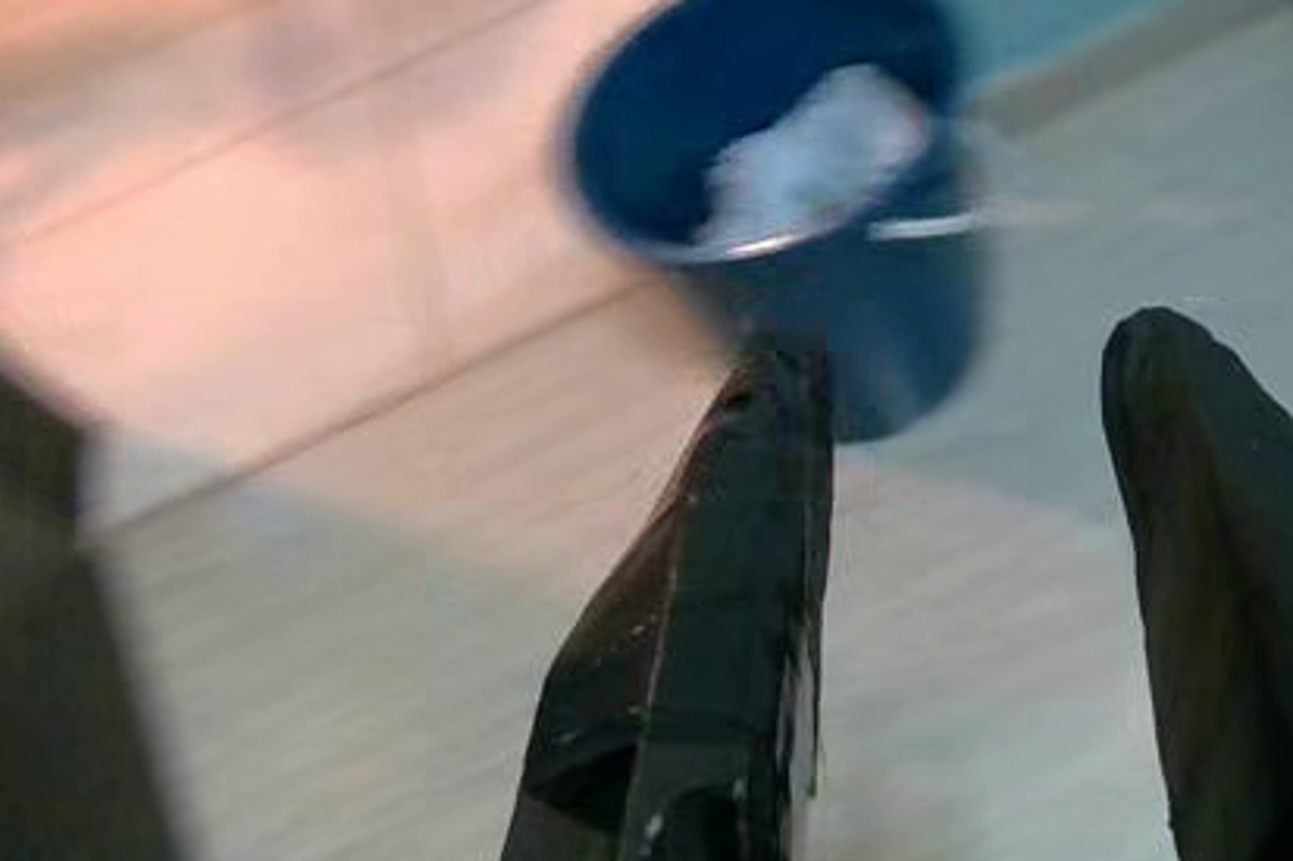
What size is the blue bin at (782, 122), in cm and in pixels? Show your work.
Actual size ≈ 31.8 cm
Endpoints: (658, 14), (981, 297)
Size in the image = √((981 - 658)² + (297 - 14)²) = 429 px
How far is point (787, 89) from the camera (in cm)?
102.0
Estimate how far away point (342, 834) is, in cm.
89.9
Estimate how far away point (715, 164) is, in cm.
103.0
